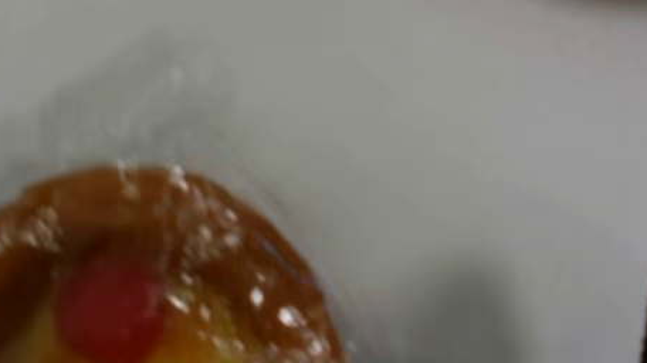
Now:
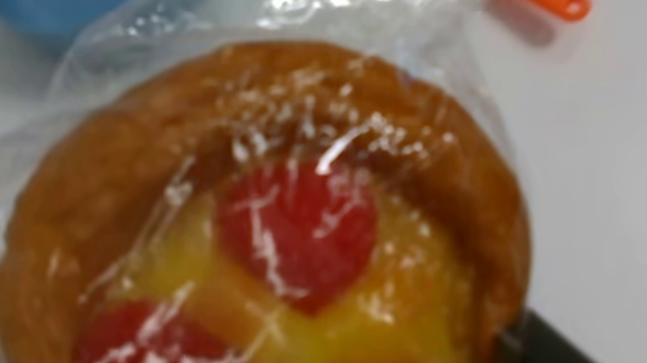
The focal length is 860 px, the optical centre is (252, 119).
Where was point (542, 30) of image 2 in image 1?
out of view
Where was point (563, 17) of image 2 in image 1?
out of view
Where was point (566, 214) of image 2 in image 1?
out of view
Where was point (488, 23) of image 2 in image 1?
out of view
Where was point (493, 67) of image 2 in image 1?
out of view
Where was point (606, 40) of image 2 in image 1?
out of view
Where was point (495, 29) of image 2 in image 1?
out of view
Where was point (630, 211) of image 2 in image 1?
out of view
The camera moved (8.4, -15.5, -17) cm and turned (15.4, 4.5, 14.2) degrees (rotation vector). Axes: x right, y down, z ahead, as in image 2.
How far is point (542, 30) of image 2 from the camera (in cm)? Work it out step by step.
Same point in image 1: out of view, so can't triangulate
Estimated depth: about 36.1 cm
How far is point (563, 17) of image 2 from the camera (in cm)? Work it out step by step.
Same point in image 1: out of view, so can't triangulate
Estimated depth: about 34.4 cm
